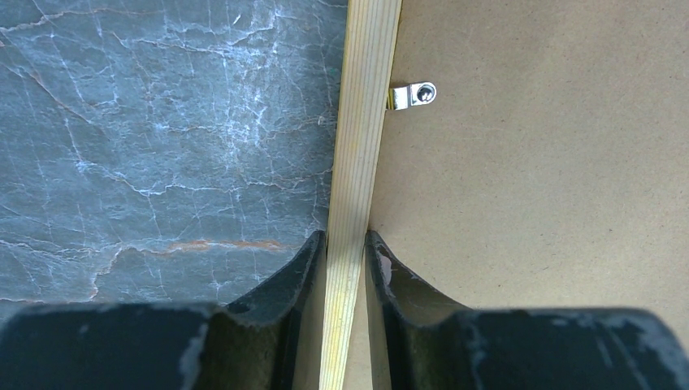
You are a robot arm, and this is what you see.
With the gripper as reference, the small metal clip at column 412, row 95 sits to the right.
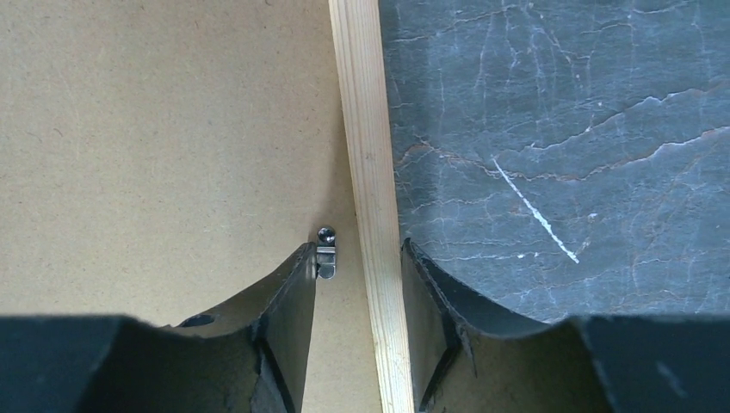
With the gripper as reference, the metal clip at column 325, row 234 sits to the left.
